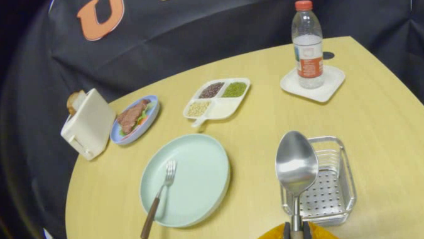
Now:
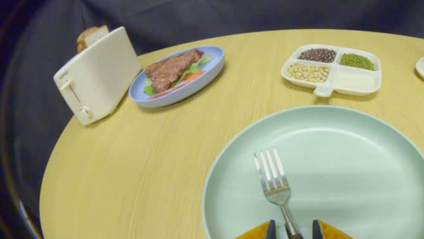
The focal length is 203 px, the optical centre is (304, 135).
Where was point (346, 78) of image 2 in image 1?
[218, 107]
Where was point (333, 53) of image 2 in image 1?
[221, 86]
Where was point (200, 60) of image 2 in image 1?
[146, 107]
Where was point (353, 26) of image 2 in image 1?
[268, 41]
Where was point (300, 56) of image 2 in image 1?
[200, 94]
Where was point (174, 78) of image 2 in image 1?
[133, 124]
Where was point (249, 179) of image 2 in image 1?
[160, 177]
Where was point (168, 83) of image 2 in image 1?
[130, 128]
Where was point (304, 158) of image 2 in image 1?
[180, 165]
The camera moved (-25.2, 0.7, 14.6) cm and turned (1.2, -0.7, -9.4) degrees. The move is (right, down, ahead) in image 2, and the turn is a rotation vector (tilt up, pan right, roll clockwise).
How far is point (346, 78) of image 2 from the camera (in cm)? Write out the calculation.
Same point in image 1: (218, 107)
Lens distortion: too large to triangulate
Estimated depth ≈ 31.1 cm
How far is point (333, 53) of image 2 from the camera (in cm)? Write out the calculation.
Same point in image 1: (221, 86)
Lens distortion: too large to triangulate
Estimated depth ≈ 37.4 cm
